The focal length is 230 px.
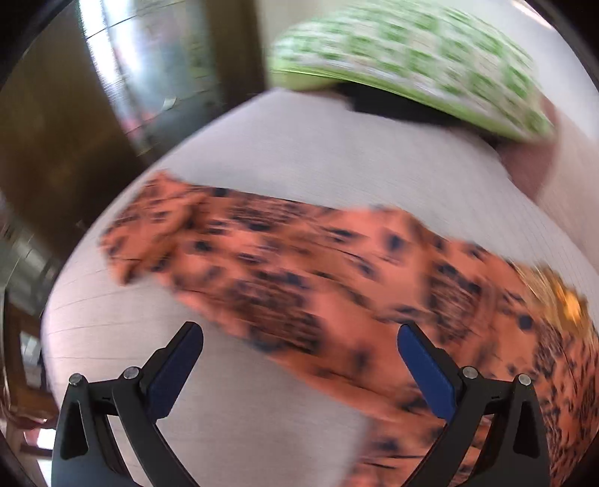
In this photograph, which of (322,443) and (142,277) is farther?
(142,277)

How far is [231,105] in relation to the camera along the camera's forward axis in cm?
73.2

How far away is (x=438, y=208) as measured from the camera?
0.734 feet

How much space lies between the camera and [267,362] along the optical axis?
0.155 metres

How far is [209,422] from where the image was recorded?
0.426ft

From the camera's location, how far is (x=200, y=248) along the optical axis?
7.87 inches

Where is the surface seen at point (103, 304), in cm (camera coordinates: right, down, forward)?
(-21.5, 5.3, 18.2)

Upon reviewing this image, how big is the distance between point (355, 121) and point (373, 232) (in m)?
0.229

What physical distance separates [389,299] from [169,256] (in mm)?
196

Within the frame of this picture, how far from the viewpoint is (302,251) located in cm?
19.0

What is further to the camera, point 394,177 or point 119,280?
point 394,177

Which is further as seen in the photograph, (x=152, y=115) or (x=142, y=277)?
(x=152, y=115)

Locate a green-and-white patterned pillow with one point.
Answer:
(411, 60)

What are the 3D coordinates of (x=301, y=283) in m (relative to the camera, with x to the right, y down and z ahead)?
(0.001, 0.021, 0.174)

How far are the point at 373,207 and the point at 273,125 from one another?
0.225 metres

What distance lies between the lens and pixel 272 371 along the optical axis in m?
0.151

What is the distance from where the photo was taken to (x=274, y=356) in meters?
0.147

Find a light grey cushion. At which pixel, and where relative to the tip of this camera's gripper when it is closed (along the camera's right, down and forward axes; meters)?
(299,149), offset (0.001, -0.176, 0.153)

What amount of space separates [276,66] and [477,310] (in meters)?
0.521
